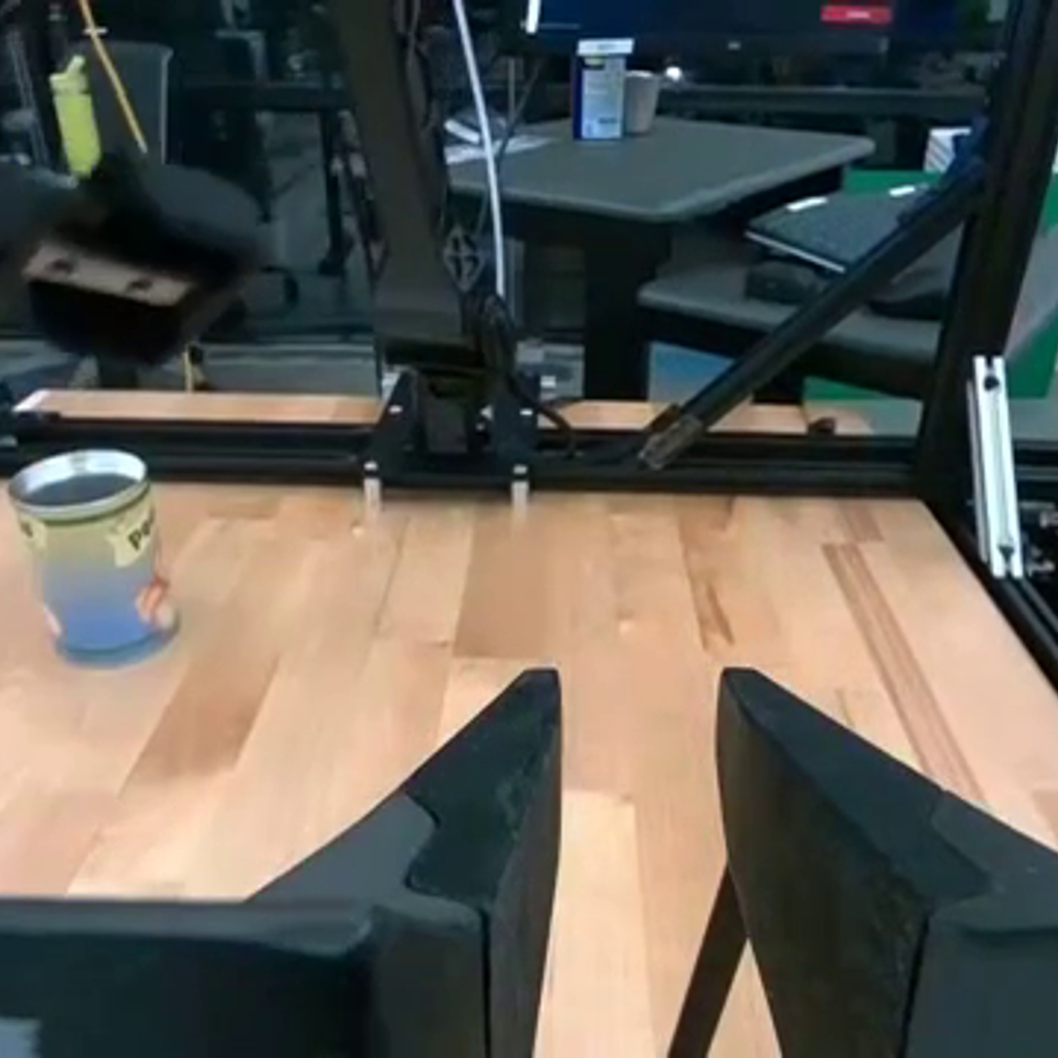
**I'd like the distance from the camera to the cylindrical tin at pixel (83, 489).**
Approximately 49.1 centimetres

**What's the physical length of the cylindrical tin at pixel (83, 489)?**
Approximately 11.5 centimetres

